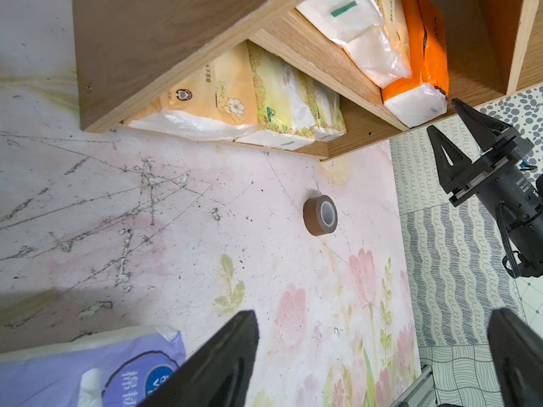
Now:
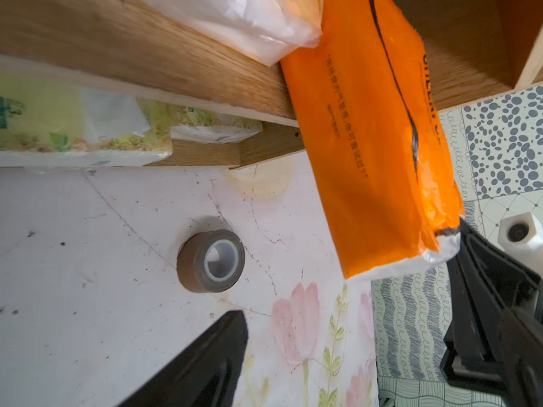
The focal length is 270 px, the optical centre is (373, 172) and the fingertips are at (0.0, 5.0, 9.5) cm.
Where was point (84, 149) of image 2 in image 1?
[291, 133]
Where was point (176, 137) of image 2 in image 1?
[314, 132]
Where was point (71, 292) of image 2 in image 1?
[267, 217]
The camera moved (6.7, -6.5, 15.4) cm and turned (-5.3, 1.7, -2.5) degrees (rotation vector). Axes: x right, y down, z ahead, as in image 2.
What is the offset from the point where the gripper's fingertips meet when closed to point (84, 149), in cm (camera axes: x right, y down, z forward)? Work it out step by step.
Same point in image 1: (291, 133)
Lens distortion: small
Without the rotation = (291, 133) rotated by (5.3, -1.7, 2.5) degrees = (283, 103)
Disparity in x = 283 - 84 = 199 px
Pixels from centre = 283 - 373 = -90 px
Depth = (focal length × move right - pixels from centre × move ahead) / disparity = (270 × 6.7 - (-90) × 15.4) / 199 = (1809 - (-1386)) / 199 = 3195 / 199 = 16.1 cm
Right of the camera = (x - centre x) × depth / focal length = (84 - 373) × 16.1 / 270 = -17.2 cm
Down from the camera = (y - centre y) × depth / focal length = (149 - 172) × 16.1 / 270 = -1.4 cm
From the fingertips = (right, down, depth) - fingertips = (-17.2, -1.4, 16.1) - (0.0, 5.0, 9.5) = (-17.2, -6.4, 6.6) cm
Is that point where the fingertips would close? no
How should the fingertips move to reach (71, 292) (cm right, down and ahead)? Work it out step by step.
Same point in image 1: (267, 217)
Lens distortion: small
Without the rotation = (267, 217) rotated by (5.3, -1.7, 2.5) degrees = (257, 187)
Disparity in x = 257 - 71 = 186 px
Pixels from centre = 257 - 373 = -116 px
Depth = (focal length × move right - pixels from centre × move ahead) / disparity = (270 × 6.7 - (-116) × 15.4) / 186 = (1809 - (-1786.4)) / 186 = 3595.4 / 186 = 19.3 cm
Right of the camera ≈ -21.7 cm
Down from the camera ≈ 8.1 cm
From the fingertips = (right, down, depth) - fingertips = (-21.7, 8.1, 19.3) - (0.0, 5.0, 9.5) = (-21.7, 3.1, 9.8) cm
Is that point where the fingertips would close? no
